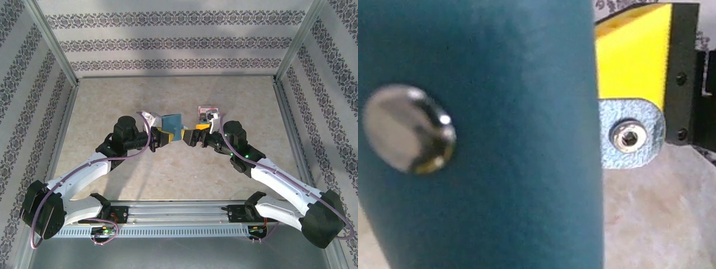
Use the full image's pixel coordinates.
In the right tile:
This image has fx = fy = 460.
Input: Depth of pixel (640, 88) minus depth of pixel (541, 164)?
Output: 149 mm
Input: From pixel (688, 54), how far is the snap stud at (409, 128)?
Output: 181 mm
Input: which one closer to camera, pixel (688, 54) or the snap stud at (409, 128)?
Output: The snap stud at (409, 128)
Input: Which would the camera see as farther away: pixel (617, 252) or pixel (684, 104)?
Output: Pixel (617, 252)
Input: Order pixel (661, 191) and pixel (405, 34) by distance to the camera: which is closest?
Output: Pixel (405, 34)
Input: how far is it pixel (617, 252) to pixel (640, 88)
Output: 283 mm
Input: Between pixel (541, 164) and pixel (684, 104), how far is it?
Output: 176 mm
